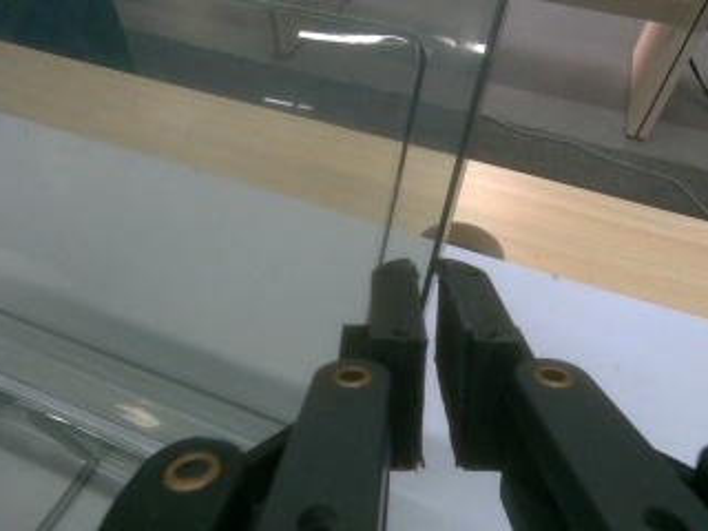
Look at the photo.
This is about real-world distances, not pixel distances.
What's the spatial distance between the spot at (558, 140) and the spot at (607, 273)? roughly 121.2 centimetres
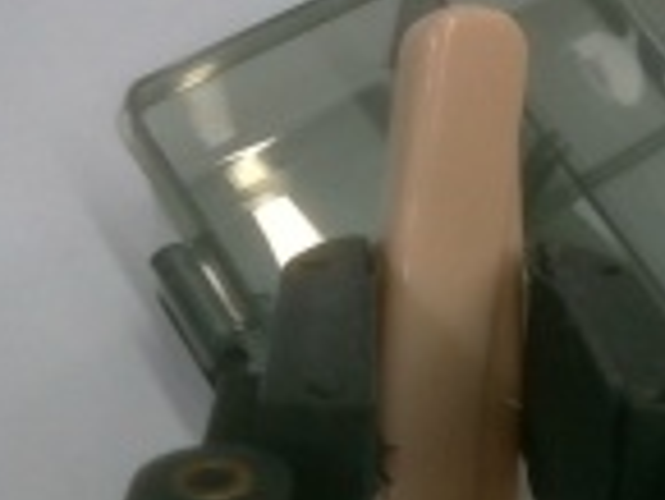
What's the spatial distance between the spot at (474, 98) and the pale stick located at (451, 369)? roughly 2.4 centimetres
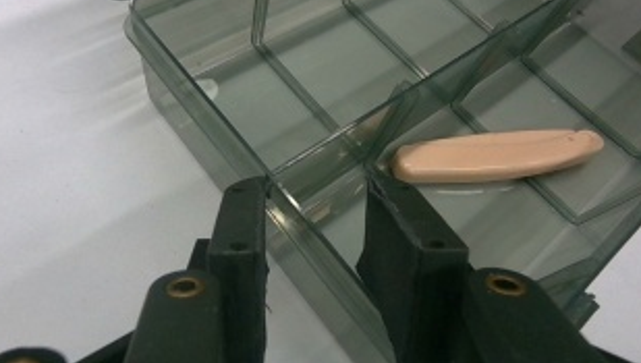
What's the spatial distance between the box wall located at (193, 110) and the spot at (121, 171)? roughly 4.5 centimetres
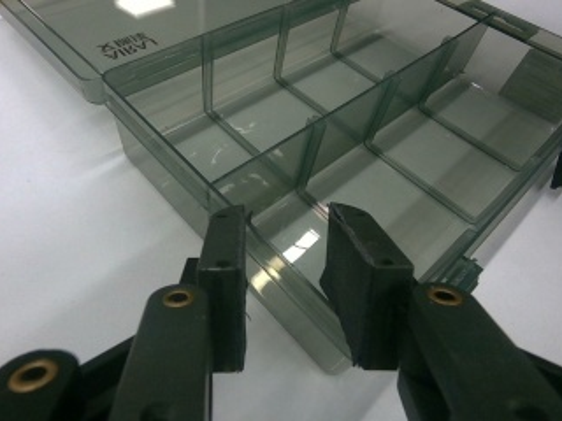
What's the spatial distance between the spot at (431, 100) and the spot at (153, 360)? roughly 21.2 centimetres
